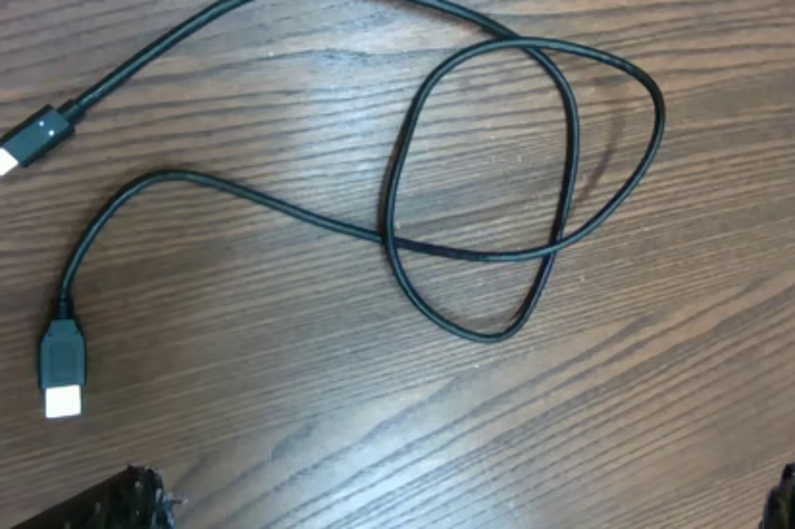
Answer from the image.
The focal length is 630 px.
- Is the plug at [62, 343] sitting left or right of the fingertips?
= left
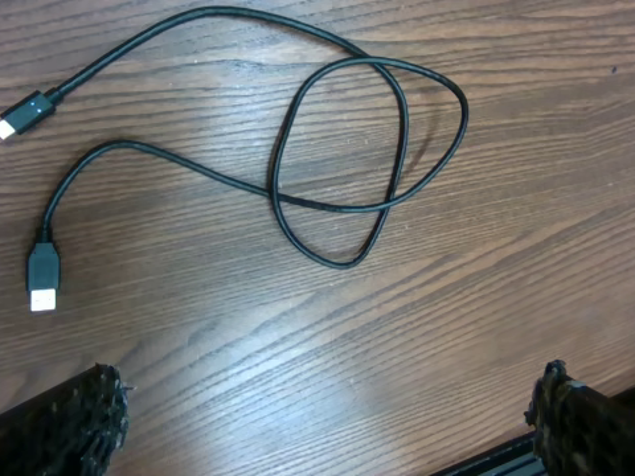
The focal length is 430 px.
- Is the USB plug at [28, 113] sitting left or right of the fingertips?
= left
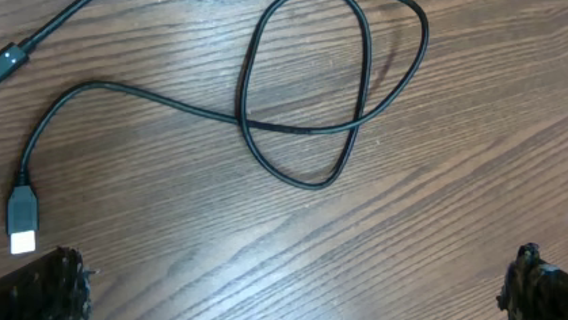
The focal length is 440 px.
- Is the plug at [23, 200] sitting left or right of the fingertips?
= left
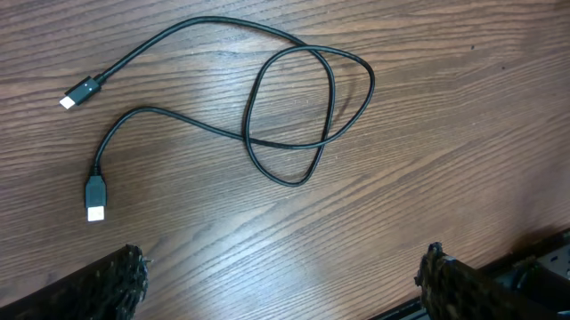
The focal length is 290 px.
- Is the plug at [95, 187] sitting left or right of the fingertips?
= left
